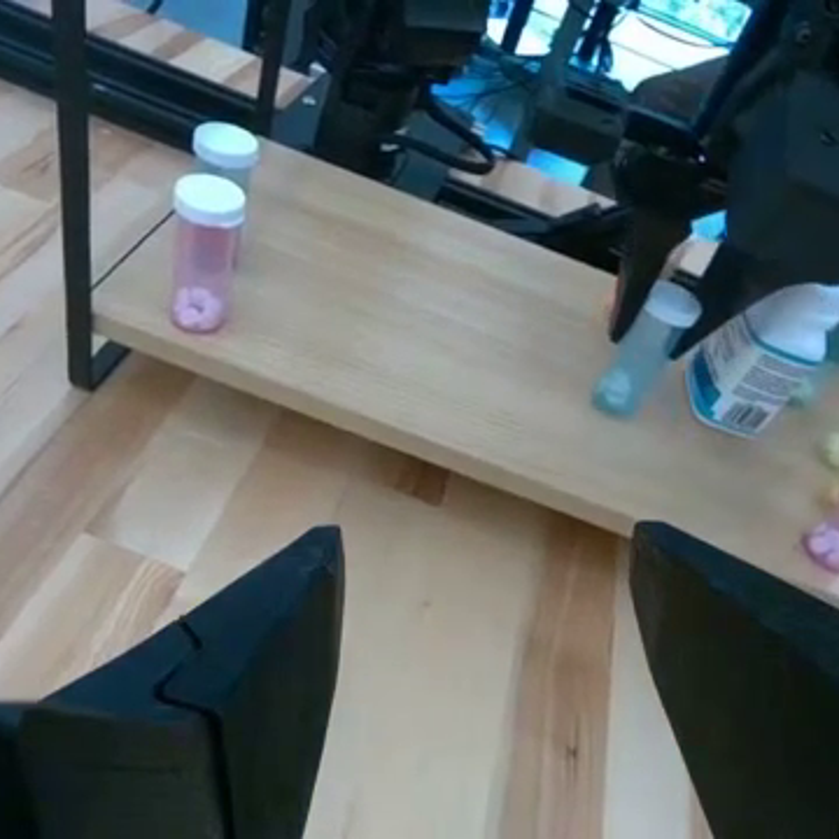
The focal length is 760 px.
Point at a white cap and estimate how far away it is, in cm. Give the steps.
Pixel: (206, 194)
Opposite edges: (173, 201), (245, 201)
Apparent span = 245 - 173 = 72 px
Physical span ≈ 2.6 cm
Distance = focal length × physical span / apparent span = 760 × 2.6 / 72 = 27.4 cm
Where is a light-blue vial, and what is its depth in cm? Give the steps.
Pixel: (672, 306)
Opposite edges: (608, 414), (682, 290)
Apparent span = √((682 - 608)² + (414 - 290)²) = 144 px
Physical span ≈ 6.7 cm
Distance = focal length × physical span / apparent span = 760 × 6.7 / 144 = 35.4 cm
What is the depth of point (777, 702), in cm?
7.0
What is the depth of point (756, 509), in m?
0.35
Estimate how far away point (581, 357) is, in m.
0.39
